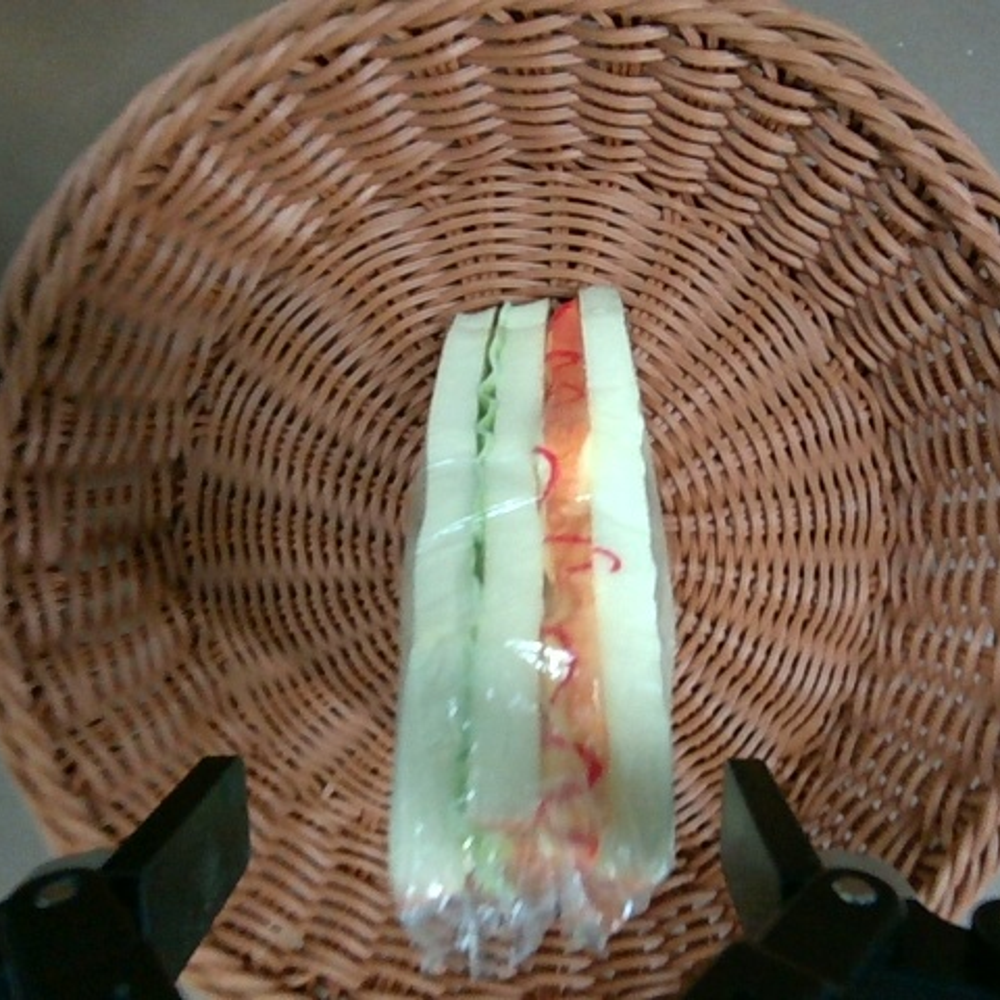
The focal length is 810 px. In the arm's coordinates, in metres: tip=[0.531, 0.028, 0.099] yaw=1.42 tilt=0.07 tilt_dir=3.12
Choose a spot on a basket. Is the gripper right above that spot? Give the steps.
Basket: pixel (234, 292)
Going straight down, the gripper lands at: (491, 769)
Error right in the image: about -0.078 m
Error up in the image: about 0.109 m
Image right, in the arm's axes = (cos(yaw), sin(yaw)) = (cos(1.42), sin(1.42)) = (0.150, 0.989)
Image up, in the arm's axes = (-sin(yaw), cos(yaw)) = (-0.989, 0.150)
Move = error right * image right + error up * image up = -0.078 * (0.150, 0.989) + 0.109 * (-0.989, 0.150) = (-0.120, -0.061) m
Goal = tip + move = (0.531, 0.028) + (-0.120, -0.061) = (0.411, -0.033) m
Distance to move = sqrt((-0.120)^2 + (-0.061)^2) = 0.135 m
Lined up (within 0.02 m)? 0.135 >= 0.02, so no
